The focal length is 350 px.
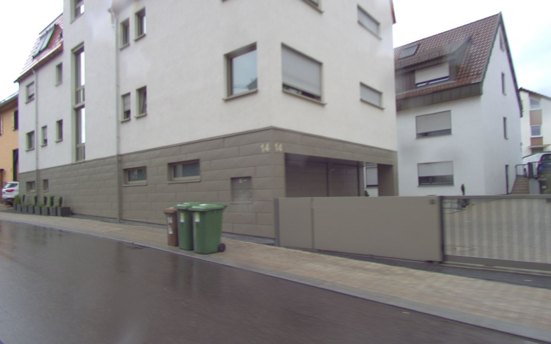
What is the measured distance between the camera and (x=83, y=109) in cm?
1600

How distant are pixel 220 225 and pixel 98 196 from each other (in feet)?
31.7

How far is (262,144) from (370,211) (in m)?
3.31

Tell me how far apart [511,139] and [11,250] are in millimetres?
26227

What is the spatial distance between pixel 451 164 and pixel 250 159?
49.3 feet

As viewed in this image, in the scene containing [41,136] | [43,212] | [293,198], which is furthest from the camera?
[41,136]

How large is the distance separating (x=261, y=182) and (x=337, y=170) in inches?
246

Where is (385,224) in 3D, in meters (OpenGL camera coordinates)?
(2.18, -1.02, -6.90)

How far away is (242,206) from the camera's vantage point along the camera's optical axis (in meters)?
9.48

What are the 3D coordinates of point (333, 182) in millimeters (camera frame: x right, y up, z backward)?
(2359, -389, -14167)

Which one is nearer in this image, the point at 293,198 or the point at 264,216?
the point at 293,198

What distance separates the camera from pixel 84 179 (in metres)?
16.0

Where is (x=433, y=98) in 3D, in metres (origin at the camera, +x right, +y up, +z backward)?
(9.15, 4.15, -20.37)

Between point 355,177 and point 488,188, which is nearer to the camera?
point 355,177

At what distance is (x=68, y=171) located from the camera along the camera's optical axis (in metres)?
17.2

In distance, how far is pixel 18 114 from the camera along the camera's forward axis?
81.3 feet

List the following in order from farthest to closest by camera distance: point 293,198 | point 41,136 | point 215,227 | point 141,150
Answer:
point 41,136, point 141,150, point 293,198, point 215,227

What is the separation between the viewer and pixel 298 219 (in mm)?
8315

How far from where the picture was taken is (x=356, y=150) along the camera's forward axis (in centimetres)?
1228

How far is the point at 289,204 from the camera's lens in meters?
8.50

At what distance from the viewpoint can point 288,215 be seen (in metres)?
8.46

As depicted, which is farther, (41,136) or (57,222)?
(41,136)

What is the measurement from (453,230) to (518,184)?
829 inches
